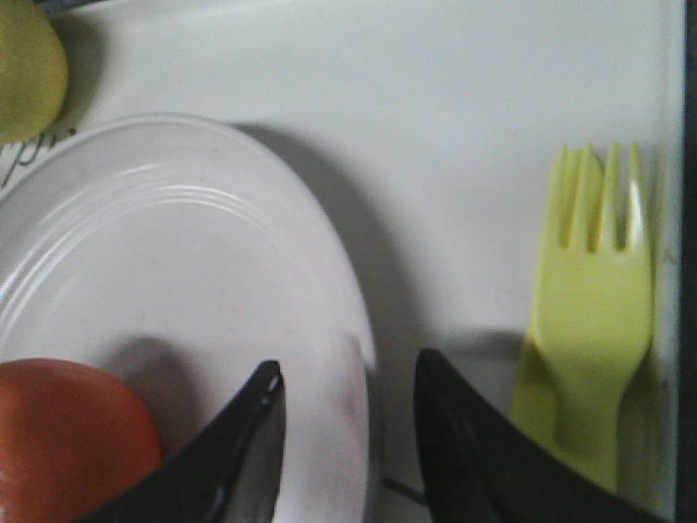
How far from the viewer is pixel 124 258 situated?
190mm

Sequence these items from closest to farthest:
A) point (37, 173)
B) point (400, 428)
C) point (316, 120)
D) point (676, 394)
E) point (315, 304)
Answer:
point (676, 394), point (400, 428), point (315, 304), point (316, 120), point (37, 173)

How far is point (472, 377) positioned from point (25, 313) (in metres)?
0.18

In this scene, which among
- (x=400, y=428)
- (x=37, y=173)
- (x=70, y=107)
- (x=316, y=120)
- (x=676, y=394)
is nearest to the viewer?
(x=676, y=394)

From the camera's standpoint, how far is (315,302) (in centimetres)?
14.9

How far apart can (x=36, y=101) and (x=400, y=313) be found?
187mm

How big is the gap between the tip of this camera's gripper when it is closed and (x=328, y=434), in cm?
2.4

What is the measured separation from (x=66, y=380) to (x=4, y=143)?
145 millimetres

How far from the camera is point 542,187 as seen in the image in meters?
0.13

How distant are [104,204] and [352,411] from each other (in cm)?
12.7

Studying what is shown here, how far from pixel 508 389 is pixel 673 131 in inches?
2.64

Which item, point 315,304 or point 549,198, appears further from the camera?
point 315,304

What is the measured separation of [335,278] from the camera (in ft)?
0.48

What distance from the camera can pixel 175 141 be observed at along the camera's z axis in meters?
0.18

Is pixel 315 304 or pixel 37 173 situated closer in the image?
pixel 315 304

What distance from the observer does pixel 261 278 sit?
16.0cm

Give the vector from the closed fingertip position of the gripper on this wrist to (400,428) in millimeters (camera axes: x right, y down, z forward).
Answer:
(11, 11, 11)

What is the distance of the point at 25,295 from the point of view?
207mm

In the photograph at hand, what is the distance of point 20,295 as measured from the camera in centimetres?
20.7

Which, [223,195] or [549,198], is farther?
[223,195]

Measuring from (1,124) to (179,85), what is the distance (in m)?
0.08

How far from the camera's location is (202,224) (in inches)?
7.01

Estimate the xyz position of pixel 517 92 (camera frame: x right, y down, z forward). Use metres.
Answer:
(0.043, -0.041, 0.140)

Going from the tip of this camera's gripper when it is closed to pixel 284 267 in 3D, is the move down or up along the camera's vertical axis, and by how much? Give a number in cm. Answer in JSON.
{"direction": "up", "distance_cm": 2.7}

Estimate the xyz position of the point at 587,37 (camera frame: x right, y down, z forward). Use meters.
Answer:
(0.059, -0.054, 0.136)

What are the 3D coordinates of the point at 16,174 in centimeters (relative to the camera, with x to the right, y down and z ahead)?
(-14.7, -3.3, 23.7)

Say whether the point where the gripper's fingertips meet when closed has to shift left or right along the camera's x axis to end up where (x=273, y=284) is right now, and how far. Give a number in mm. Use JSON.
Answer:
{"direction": "left", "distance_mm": 24}
